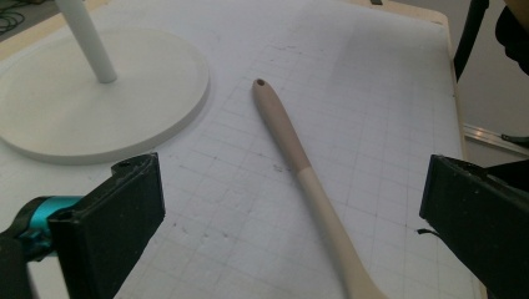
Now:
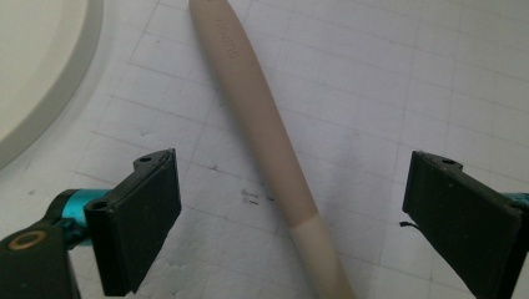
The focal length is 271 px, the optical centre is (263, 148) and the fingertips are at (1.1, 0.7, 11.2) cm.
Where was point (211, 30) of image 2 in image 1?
[263, 95]
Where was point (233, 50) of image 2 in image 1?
[274, 103]
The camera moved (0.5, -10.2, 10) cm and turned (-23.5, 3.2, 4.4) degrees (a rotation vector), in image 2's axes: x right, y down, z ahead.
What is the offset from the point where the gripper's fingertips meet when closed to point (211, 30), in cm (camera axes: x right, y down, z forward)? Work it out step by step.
Same point in image 1: (263, 95)
Lens distortion: small
Without the rotation = (263, 95) rotated by (23.5, -3.2, -4.4) degrees = (236, -38)
Parallax in y = -38 − 30 = -68 px
Pixels from centre = -38 − 148 = -186 px
Depth = (focal length × move down − pixels from centre × move ahead) / parallax = (271 × (-10.2) − (-186) × 10) / (-68) = (-2764.2 − (-1860)) / (-68) = -904.2 / (-68) = 13.3 cm
Right of the camera = (x − centre x) × depth / focal length = (211 − 263) × 13.3 / 271 = -2.6 cm
Down from the camera = (y − centre y) × depth / focal length = (30 − 148) × 13.3 / 271 = -5.8 cm
From the fingertips = (right, down, depth) − fingertips = (-2.6, -5.8, 13.3) − (1.1, 0.7, 11.2) = (-3.7, -6.5, 2.1) cm
Between the fingers? no
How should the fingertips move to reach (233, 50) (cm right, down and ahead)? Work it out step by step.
Same point in image 1: (274, 103)
Lens distortion: small
Without the rotation = (274, 103) rotated by (23.5, -3.2, -4.4) degrees = (250, -28)
Parallax in y = -28 − 50 = -78 px
Pixels from centre = -28 − 148 = -176 px
Depth = (focal length × move down − pixels from centre × move ahead) / parallax = (271 × (-10.2) − (-176) × 10) / (-78) = (-2764.2 − (-1760)) / (-78) = -1004.2 / (-78) = 12.9 cm
Right of the camera = (x − centre x) × depth / focal length = (233 − 263) × 12.9 / 271 = -1.4 cm
Down from the camera = (y − centre y) × depth / focal length = (50 − 148) × 12.9 / 271 = -4.7 cm
From the fingertips = (right, down, depth) − fingertips = (-1.4, -4.7, 12.9) − (1.1, 0.7, 11.2) = (-2.5, -5.4, 1.7) cm
Between the fingers? no
